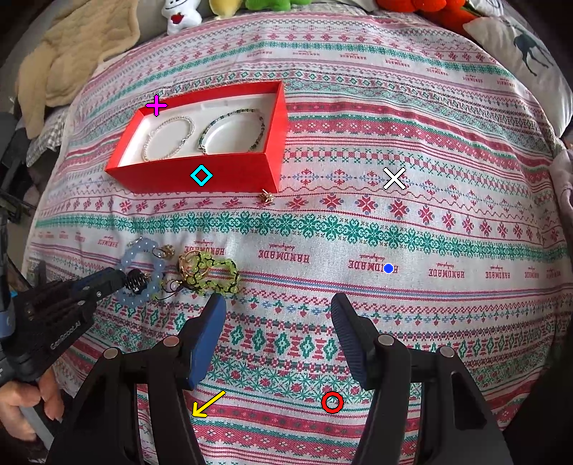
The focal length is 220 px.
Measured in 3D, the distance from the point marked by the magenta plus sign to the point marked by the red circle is 34.1 cm.
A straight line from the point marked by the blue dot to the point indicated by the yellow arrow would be 19.6 cm long.
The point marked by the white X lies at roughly 17.8 cm from the camera.
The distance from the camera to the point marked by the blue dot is 15.9 cm.
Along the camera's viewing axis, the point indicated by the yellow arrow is 12.6 cm out.
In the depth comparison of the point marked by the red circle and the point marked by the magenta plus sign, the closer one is the point marked by the red circle.
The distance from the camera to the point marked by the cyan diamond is 17.8 cm.
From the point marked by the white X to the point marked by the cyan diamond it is 17.4 cm.
